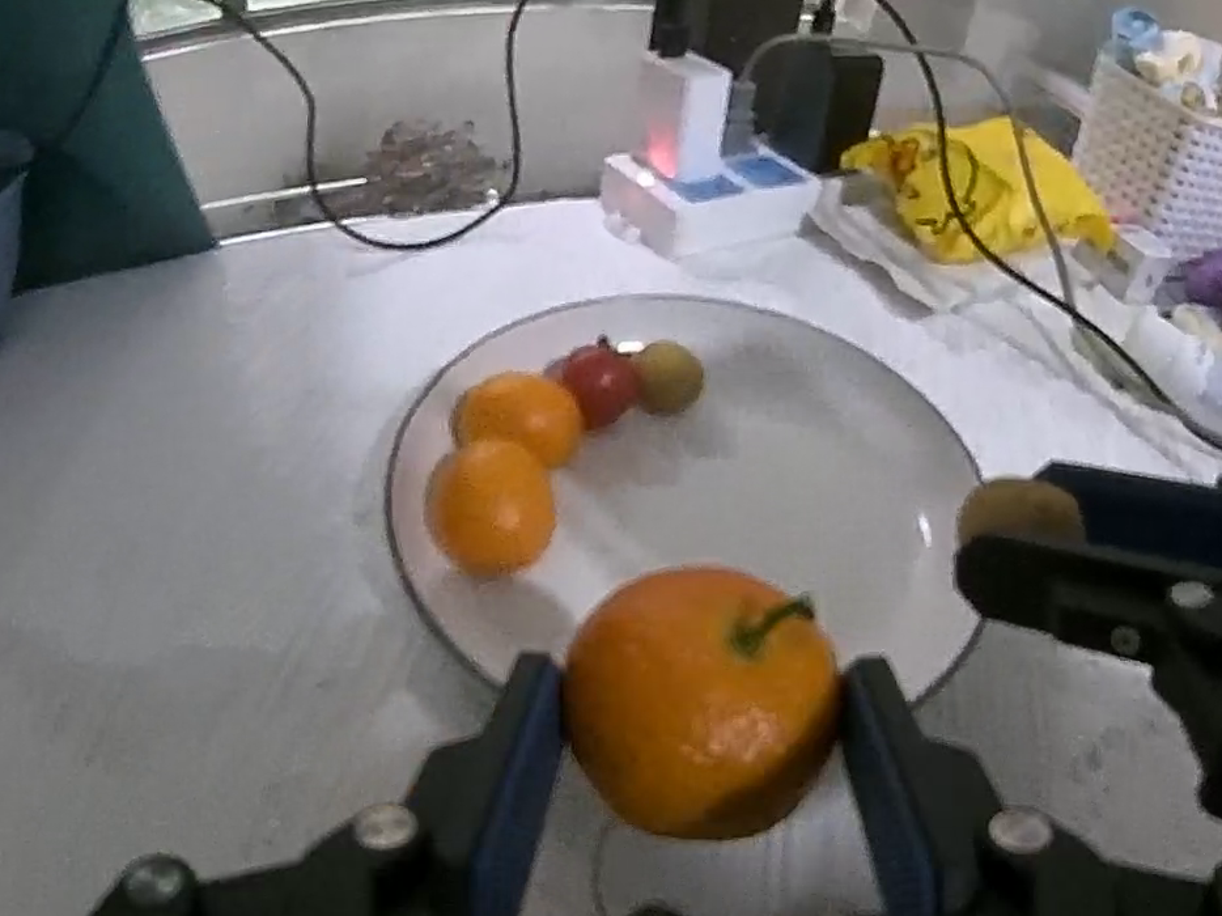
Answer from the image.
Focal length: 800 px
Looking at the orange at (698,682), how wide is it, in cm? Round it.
~4 cm
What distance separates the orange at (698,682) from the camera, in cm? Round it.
~10 cm
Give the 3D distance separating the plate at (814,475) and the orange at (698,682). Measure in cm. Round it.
~17 cm
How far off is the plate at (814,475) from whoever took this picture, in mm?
~266 mm
